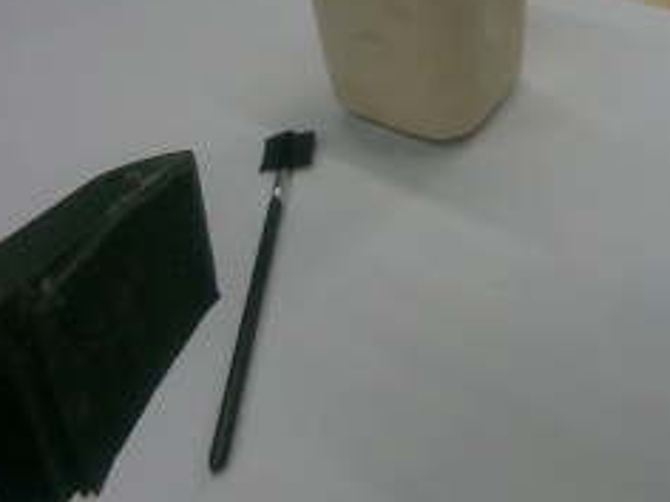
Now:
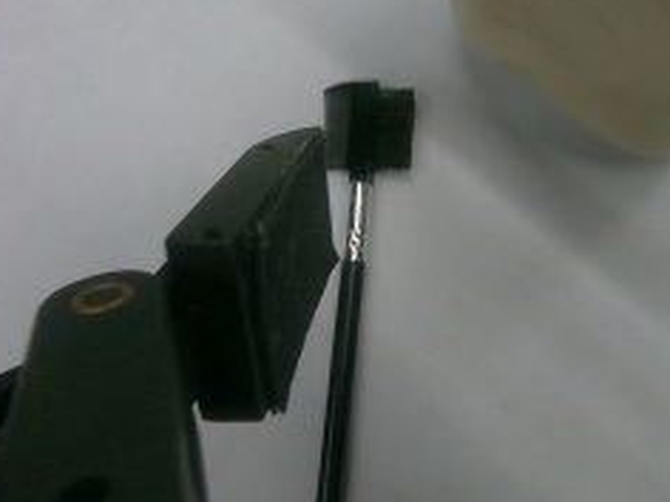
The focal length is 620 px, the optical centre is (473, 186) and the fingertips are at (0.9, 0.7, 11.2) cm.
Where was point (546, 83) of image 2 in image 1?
[386, 110]
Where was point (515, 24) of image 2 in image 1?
[358, 71]
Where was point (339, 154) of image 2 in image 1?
[267, 165]
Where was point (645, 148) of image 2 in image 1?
[450, 134]
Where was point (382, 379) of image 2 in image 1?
[291, 280]
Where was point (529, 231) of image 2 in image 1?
[385, 185]
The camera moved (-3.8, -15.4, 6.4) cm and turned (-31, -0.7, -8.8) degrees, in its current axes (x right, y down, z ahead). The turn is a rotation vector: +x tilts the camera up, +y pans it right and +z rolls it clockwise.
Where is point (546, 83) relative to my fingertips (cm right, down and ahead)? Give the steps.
Match in image 1: (386, 110)
Lens distortion: small
With the camera's turn undone = (386, 110) rotated by (31, 0.7, 8.8) degrees = (419, -313)
Shift in y = -313 - 83 = -396 px
Pixels from centre = -313 - 186 = -499 px
Depth = (focal length × move down - pixels from centre × move ahead) / shift = (620 × (-15.4) - (-499) × 6.4) / (-396) = (-9548 - (-3193.6)) / (-396) = -6354.4 / (-396) = 16.0 cm
Right of the camera = (x - centre x) × depth / focal length = (546 - 473) × 16.0 / 620 = 1.9 cm
Down from the camera = (y - centre y) × depth / focal length = (83 - 186) × 16.0 / 620 = -2.7 cm
From the fingertips = (right, down, depth) - fingertips = (1.9, -2.7, 16.0) - (0.9, 0.7, 11.2) = (1.0, -3.4, 4.8) cm
Between the fingers? no
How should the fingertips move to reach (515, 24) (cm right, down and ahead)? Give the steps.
Match in image 1: (358, 71)
Lens distortion: small
With the camera's turn undone = (358, 71) rotated by (31, 0.7, 8.8) degrees = (387, -385)
Shift in y = -385 - 24 = -409 px
Pixels from centre = -385 - 186 = -571 px
Depth = (focal length × move down - pixels from centre × move ahead) / shift = (620 × (-15.4) - (-571) × 6.4) / (-409) = (-9548 - (-3654.4)) / (-409) = -5893.6 / (-409) = 14.4 cm
Right of the camera = (x - centre x) × depth / focal length = (515 - 473) × 14.4 / 620 = 1.0 cm
Down from the camera = (y - centre y) × depth / focal length = (24 - 186) × 14.4 / 620 = -3.8 cm
From the fingertips = (right, down, depth) - fingertips = (1.0, -3.8, 14.4) - (0.9, 0.7, 11.2) = (0.1, -4.5, 3.2) cm
Between the fingers? no
